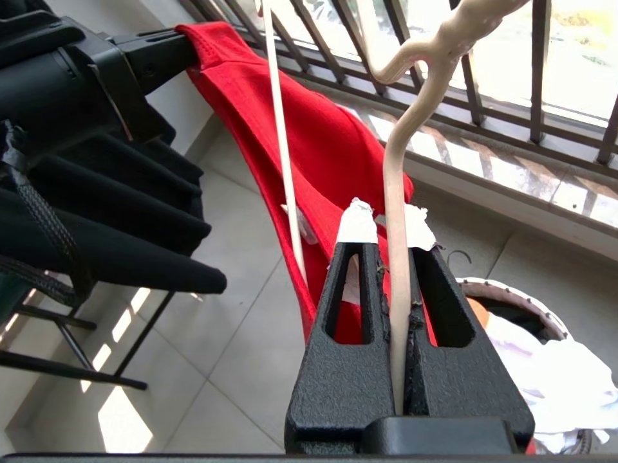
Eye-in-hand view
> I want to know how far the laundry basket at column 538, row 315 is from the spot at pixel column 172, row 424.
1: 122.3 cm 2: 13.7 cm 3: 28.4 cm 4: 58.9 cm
1
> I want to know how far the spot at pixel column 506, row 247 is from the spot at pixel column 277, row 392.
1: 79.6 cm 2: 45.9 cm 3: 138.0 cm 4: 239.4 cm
1
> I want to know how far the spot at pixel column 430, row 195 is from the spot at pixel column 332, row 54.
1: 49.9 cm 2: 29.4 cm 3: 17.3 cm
1
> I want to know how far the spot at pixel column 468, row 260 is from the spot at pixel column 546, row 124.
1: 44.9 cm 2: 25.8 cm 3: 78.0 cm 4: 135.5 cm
1
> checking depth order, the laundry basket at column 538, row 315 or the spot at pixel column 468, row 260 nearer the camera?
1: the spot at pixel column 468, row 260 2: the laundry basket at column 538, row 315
2
